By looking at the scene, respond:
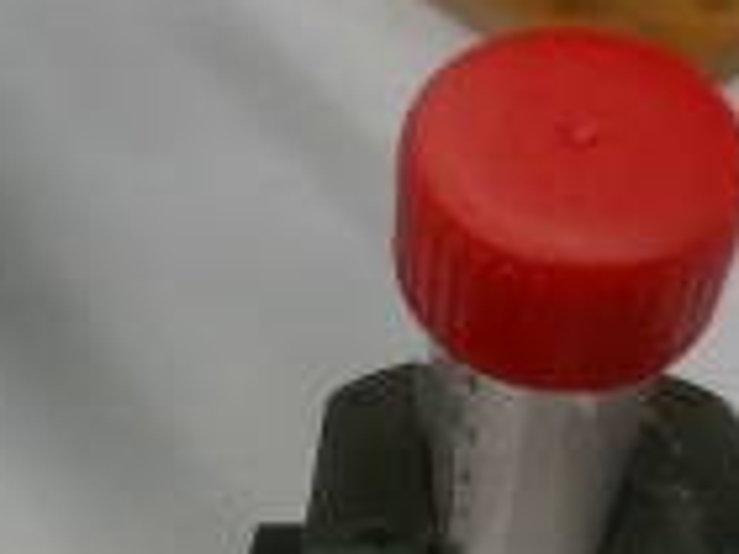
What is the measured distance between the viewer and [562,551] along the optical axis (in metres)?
0.09

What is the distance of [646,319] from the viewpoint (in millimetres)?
63

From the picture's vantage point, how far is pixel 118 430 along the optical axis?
0.26 metres

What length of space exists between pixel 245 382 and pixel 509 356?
0.20m

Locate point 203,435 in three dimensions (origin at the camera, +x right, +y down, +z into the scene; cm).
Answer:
(-3.7, 3.6, 25.6)

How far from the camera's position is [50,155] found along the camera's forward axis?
320 mm

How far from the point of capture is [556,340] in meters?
0.06

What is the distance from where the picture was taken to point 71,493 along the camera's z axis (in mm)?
245

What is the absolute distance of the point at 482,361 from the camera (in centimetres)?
6.7

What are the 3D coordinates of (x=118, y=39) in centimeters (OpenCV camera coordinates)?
(-7.4, -7.0, 35.6)

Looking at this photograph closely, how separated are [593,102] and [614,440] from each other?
0.98 inches

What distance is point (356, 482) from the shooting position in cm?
8.2

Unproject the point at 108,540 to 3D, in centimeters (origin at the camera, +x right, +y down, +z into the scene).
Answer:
(-5.4, 5.6, 23.7)

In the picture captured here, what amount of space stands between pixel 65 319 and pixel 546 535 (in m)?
0.21

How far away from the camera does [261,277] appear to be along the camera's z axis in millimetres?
288

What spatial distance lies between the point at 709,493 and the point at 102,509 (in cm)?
18.5

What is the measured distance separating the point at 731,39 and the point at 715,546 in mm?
281

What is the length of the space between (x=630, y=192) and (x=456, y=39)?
300mm
